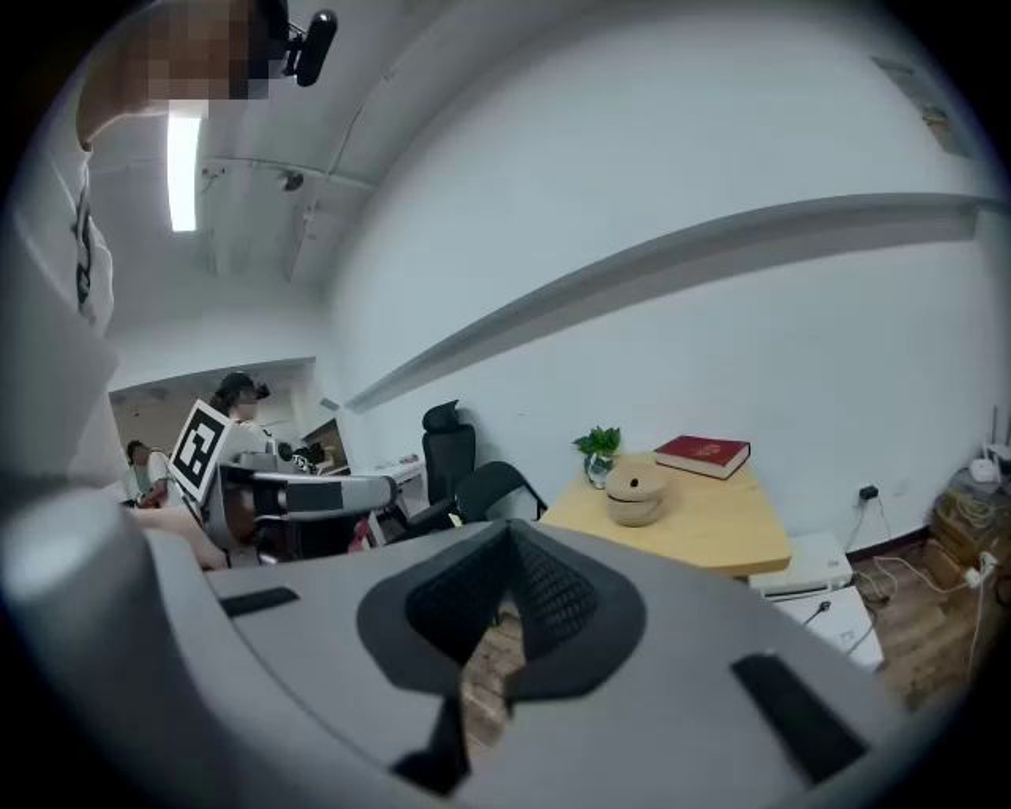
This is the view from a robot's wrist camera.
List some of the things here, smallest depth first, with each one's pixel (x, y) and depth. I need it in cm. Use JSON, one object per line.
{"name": "beige round container", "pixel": [635, 493], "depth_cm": 51.1}
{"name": "red hardcover book", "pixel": [717, 459], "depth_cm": 55.6}
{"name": "green potted plant", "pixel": [599, 447], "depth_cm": 99.6}
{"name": "black office chair", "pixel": [490, 482], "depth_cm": 118.0}
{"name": "black office chair", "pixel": [447, 444], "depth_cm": 141.2}
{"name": "white desk", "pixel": [409, 477], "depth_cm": 175.5}

